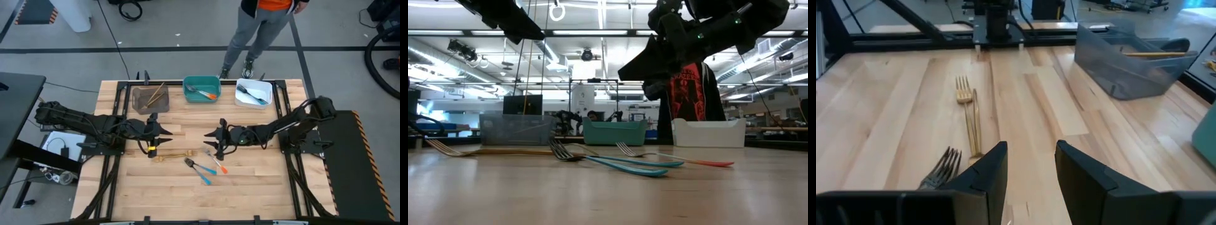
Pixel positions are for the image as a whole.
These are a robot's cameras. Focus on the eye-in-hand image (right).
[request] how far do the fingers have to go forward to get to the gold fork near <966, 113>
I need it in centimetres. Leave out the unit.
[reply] 20.7
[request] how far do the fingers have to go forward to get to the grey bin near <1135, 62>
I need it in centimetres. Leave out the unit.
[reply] 22.4
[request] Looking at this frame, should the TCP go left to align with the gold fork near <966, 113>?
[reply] Yes
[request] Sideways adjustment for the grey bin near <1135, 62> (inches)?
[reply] 6.9 right
